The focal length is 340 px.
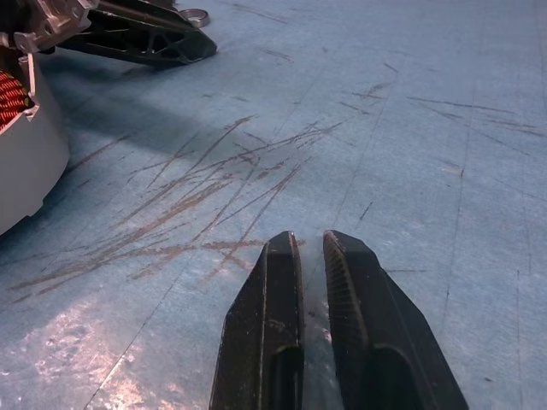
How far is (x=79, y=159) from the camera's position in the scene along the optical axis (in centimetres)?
13.1

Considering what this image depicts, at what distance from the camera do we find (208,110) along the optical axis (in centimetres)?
15.2

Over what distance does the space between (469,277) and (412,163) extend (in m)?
0.050

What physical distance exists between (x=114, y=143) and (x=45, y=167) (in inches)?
1.60

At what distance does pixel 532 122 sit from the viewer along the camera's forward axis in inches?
5.97

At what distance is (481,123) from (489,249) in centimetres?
7.1

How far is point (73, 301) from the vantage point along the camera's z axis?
0.312ft

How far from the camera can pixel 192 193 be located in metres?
0.121

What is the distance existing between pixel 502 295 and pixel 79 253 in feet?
0.423

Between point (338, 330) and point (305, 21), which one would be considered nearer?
point (338, 330)

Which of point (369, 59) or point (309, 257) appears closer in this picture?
point (309, 257)

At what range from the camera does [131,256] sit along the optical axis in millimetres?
105

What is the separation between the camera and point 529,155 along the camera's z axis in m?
0.138

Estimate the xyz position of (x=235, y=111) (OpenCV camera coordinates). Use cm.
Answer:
(-1.6, -4.2, 15.2)

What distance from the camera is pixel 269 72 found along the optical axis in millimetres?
174

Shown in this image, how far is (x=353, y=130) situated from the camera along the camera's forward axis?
145 millimetres

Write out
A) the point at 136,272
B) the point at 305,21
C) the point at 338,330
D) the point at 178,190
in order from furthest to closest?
the point at 305,21, the point at 178,190, the point at 136,272, the point at 338,330

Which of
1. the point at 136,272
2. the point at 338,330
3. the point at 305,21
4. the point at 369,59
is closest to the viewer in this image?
the point at 338,330

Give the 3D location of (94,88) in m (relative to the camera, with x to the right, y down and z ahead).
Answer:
(-0.085, -0.057, 0.162)

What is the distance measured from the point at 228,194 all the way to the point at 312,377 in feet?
0.215

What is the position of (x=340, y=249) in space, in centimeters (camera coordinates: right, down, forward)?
(1.8, 1.1, 8.5)

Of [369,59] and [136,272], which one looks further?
[369,59]

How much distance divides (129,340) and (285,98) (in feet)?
0.394
